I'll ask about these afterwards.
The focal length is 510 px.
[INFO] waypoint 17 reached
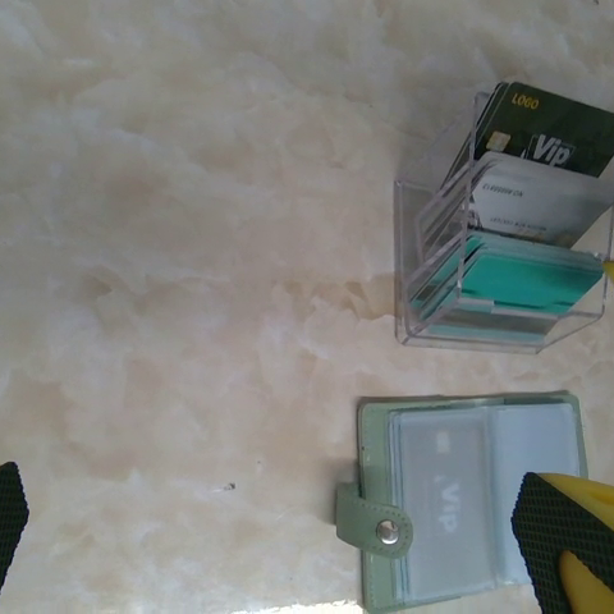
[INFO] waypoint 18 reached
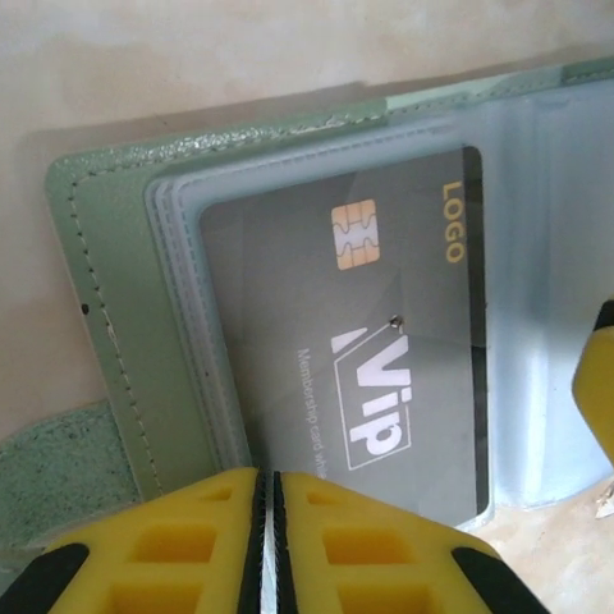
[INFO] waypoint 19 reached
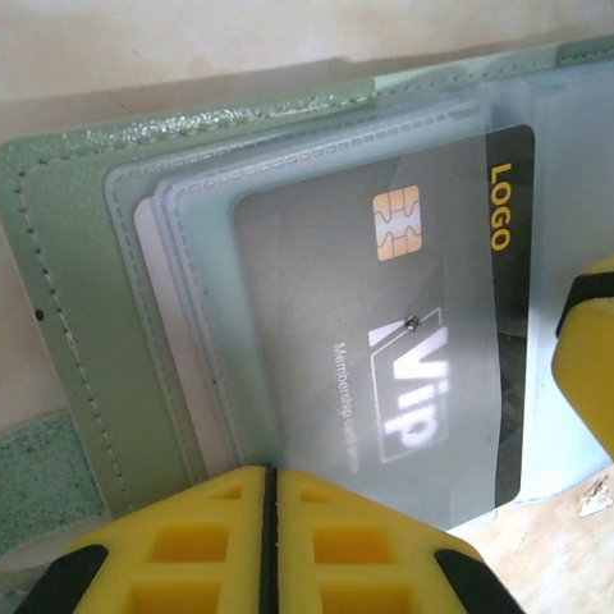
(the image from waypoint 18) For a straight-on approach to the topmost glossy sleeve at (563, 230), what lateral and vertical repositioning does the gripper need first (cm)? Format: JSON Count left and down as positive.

{"left_cm": -6.0, "down_cm": -4.2}

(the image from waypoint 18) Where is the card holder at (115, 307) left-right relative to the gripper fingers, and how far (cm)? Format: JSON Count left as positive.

{"left_cm": 2.6}

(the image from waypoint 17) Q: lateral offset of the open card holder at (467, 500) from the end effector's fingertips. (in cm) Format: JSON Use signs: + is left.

{"left_cm": -10.7}

